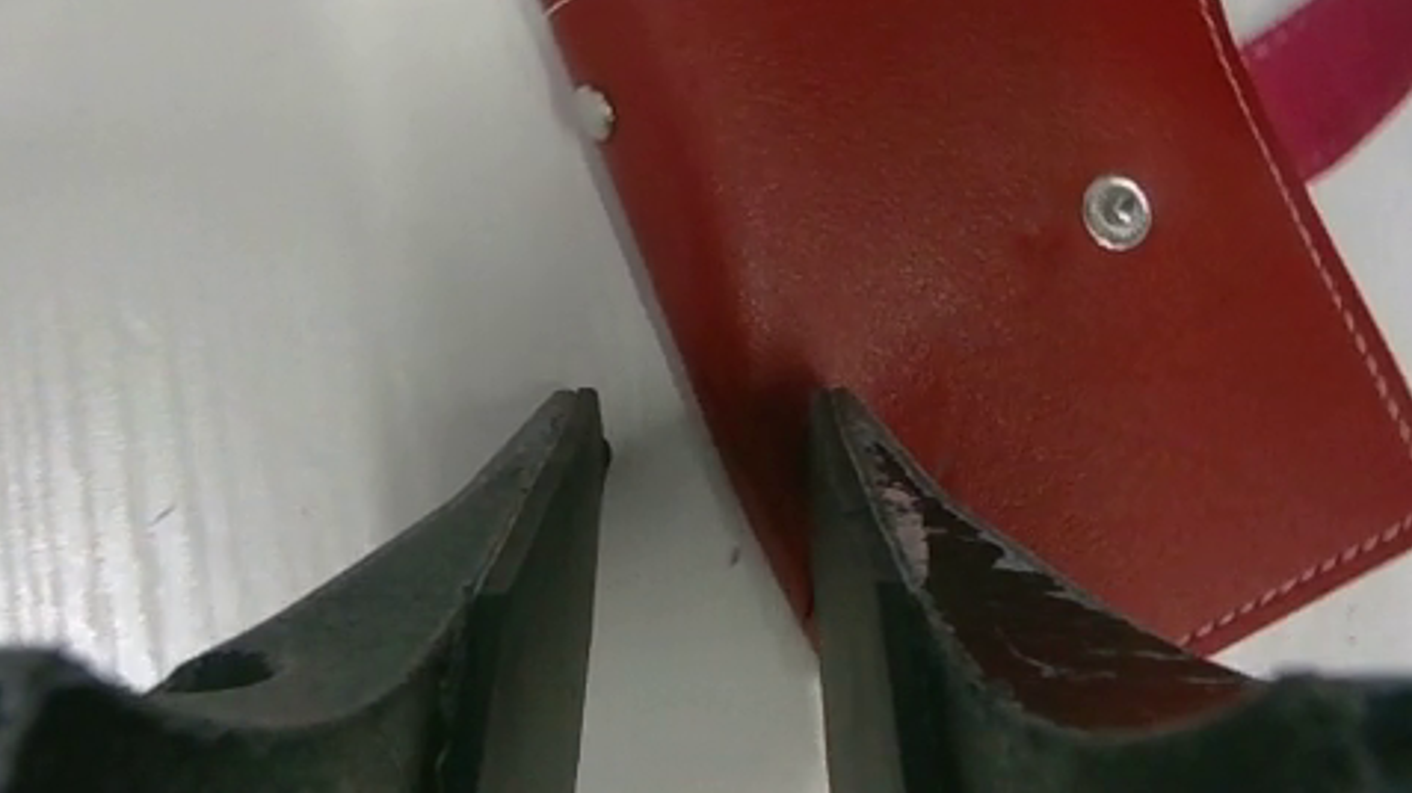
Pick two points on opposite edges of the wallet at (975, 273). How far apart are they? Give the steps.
Physical size ~ 9.3 cm
Opposite edges: (687, 382), (1371, 125)
Size in the image = sqrt((1371 - 687)**2 + (382 - 125)**2) = 731 px
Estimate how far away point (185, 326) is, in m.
0.144
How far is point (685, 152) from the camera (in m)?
0.144
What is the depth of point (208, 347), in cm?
14.4
